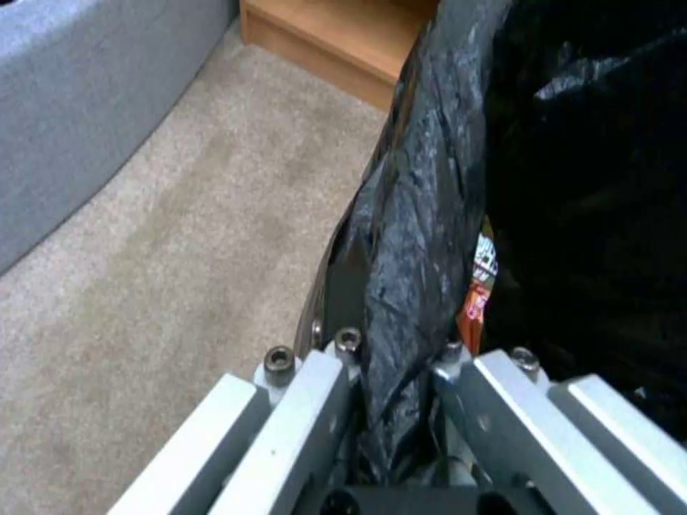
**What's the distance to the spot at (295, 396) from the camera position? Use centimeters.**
8.0 centimeters.

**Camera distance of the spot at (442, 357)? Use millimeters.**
98 millimeters.

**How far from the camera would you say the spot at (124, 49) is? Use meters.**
0.460 meters.

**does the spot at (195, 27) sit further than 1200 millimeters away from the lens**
No.

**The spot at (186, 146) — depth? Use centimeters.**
56.0 centimeters.

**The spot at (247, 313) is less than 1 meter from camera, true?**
Yes.

